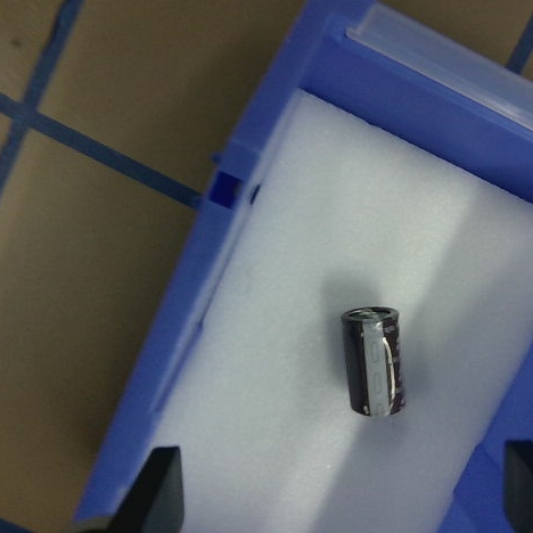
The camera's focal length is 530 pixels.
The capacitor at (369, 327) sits 12 centimeters from the gripper's fingertips.
